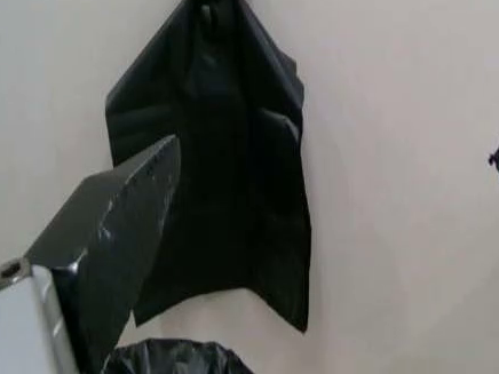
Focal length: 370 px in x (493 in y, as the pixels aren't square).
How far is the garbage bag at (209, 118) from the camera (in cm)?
47.5
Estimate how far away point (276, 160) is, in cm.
49.3
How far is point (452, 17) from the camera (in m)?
0.501
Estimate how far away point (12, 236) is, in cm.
58.4
